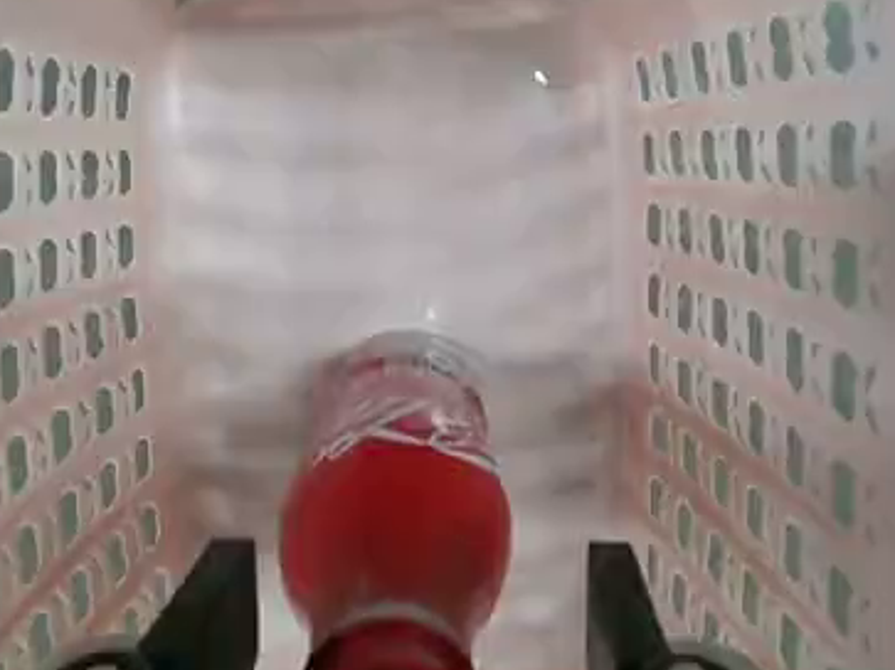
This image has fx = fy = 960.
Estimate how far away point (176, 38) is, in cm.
29.0
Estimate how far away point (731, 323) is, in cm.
24.0
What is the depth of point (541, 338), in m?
0.314
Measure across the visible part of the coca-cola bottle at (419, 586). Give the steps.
Real span ≈ 4.5 cm
Opposite edges: (284, 586), (501, 586)
Apparent span = 501 - 284 = 217 px
